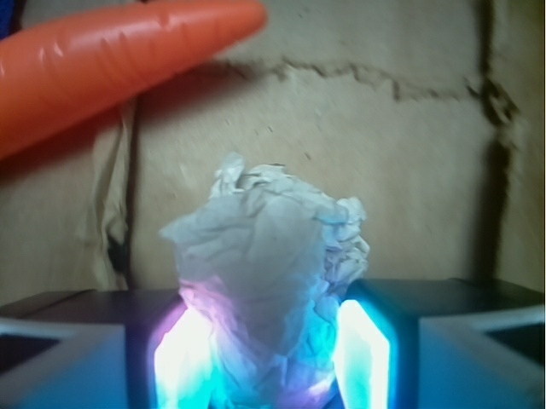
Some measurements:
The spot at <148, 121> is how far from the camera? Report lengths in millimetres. 78 millimetres.
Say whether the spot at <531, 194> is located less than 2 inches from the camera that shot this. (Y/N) N.
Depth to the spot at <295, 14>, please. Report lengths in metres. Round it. 0.08 metres.
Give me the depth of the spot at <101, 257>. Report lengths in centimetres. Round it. 7 centimetres.
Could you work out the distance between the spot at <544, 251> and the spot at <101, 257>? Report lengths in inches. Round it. 5 inches.
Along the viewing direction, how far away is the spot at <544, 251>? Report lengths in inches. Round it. 3 inches.
